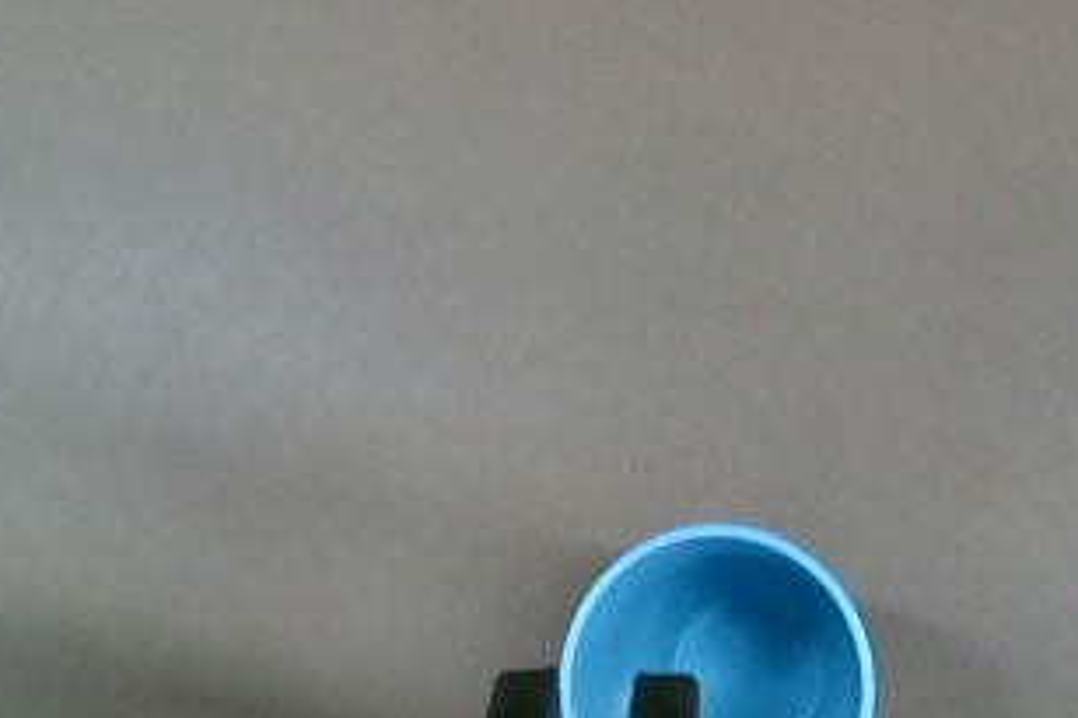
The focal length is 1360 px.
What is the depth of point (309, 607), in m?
0.445
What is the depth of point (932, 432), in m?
0.439
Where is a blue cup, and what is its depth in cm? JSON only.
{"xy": [726, 607], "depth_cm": 40.7}
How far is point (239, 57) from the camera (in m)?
0.507
